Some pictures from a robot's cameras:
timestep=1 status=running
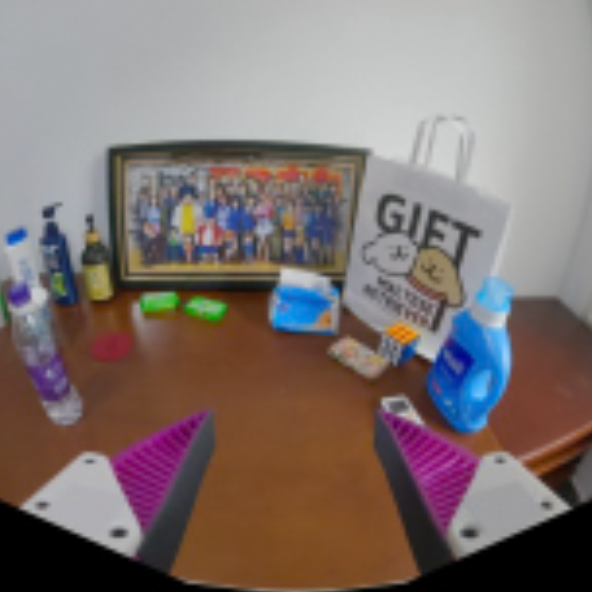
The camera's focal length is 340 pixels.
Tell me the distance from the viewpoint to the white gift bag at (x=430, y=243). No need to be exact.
Looking through the camera, the white gift bag at (x=430, y=243) is about 57 cm away.
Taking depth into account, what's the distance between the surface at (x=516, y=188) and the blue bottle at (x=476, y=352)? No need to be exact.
Taking depth into account, the surface at (x=516, y=188) and the blue bottle at (x=476, y=352) are 77 cm apart.
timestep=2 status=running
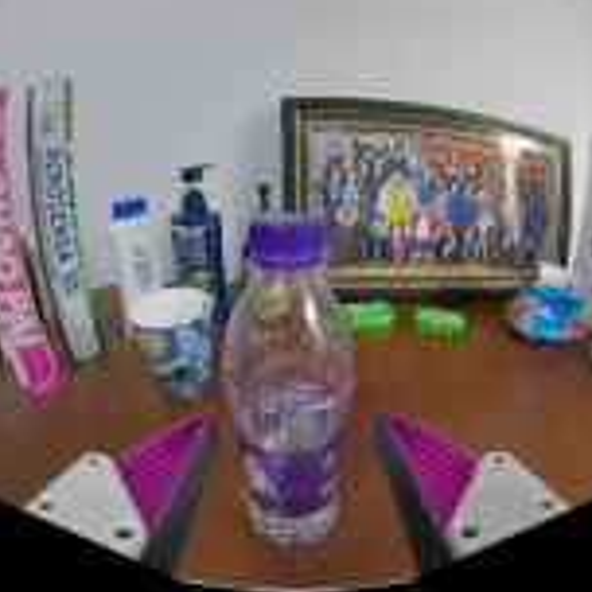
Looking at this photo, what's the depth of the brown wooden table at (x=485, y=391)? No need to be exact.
The brown wooden table at (x=485, y=391) is at a depth of 36 cm.
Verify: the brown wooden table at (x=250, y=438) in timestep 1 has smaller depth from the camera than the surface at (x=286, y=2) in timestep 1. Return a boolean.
true
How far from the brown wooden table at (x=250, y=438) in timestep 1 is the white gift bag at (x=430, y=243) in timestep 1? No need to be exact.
Measured in 3D, the distance from the white gift bag at (x=430, y=243) in timestep 1 to the brown wooden table at (x=250, y=438) in timestep 1 is 44 cm.
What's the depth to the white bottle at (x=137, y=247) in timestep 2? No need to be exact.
The camera's distance to the white bottle at (x=137, y=247) in timestep 2 comes out to 43 cm.
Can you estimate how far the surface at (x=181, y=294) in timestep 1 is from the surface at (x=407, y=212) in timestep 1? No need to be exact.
Going straight from the surface at (x=407, y=212) in timestep 1 to the surface at (x=181, y=294) in timestep 1 covers 53 cm.
